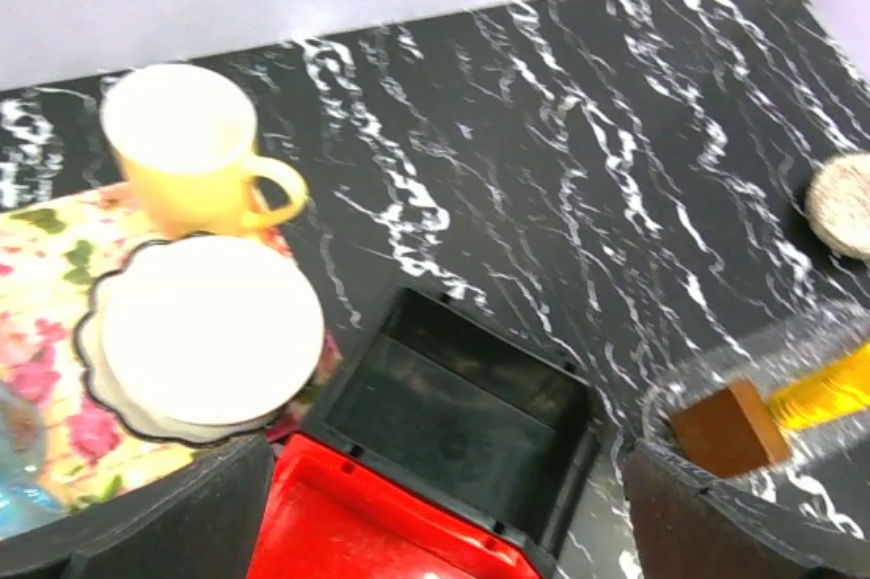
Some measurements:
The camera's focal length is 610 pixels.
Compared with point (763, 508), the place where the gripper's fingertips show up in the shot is higher.
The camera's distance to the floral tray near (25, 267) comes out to 40.2 cm.
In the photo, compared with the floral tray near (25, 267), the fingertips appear lower.
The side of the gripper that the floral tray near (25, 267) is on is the left.
